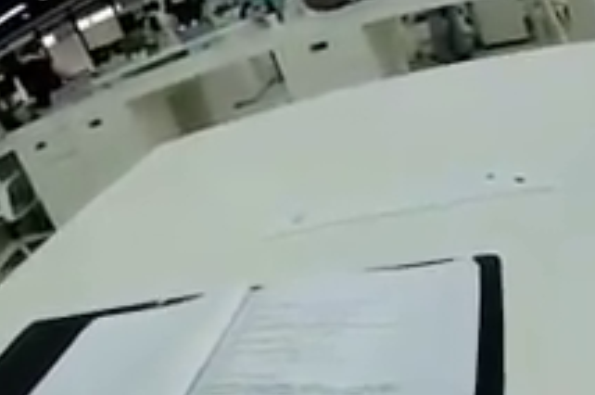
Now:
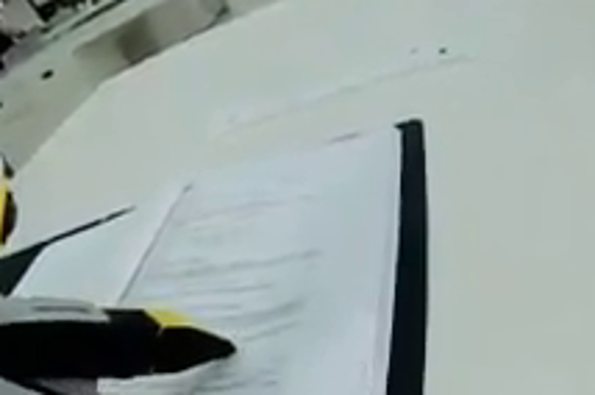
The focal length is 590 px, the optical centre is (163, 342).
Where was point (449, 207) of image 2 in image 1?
[526, 359]
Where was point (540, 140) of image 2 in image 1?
out of view
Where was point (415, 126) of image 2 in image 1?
[493, 261]
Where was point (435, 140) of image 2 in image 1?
[513, 281]
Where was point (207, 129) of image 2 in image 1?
[273, 222]
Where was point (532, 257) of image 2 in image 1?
out of view
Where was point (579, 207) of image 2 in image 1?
out of view
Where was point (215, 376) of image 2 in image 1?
out of view
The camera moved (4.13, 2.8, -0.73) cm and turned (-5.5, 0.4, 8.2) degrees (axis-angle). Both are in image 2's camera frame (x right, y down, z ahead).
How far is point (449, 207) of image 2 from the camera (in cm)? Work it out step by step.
In image 1: (526, 359)
Lens distortion: too large to triangulate
Estimated depth: about 29.6 cm
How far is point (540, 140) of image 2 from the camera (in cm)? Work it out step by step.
In image 1: out of view, so can't triangulate
Estimated depth: about 28.8 cm
